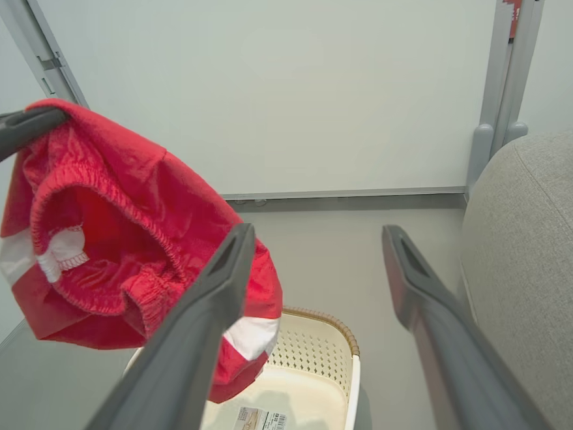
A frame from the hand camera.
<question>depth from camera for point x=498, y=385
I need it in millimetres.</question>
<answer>56 millimetres</answer>
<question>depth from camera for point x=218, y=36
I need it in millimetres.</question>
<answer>675 millimetres</answer>
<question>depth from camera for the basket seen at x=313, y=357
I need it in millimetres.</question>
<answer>505 millimetres</answer>
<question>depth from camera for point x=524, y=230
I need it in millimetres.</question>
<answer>319 millimetres</answer>
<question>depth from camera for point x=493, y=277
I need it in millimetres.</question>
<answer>363 millimetres</answer>
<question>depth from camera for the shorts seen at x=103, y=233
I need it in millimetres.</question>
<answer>203 millimetres</answer>
